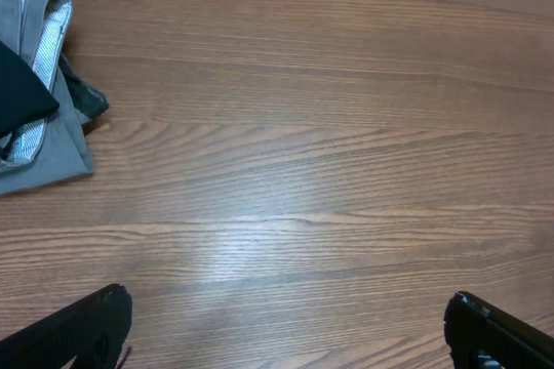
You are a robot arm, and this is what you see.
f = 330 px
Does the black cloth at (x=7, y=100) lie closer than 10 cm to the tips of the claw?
No.
